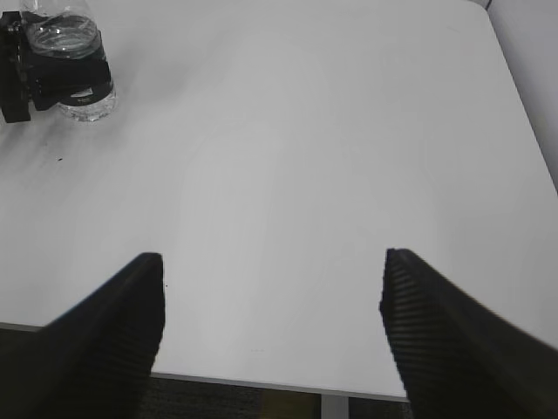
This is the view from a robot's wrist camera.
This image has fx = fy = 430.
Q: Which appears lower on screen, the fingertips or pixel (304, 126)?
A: the fingertips
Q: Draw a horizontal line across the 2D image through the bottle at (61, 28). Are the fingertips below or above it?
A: below
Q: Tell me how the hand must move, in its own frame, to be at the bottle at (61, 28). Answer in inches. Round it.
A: left: 7 in, up: 2 in and forward: 12 in
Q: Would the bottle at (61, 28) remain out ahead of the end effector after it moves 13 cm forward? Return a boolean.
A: true
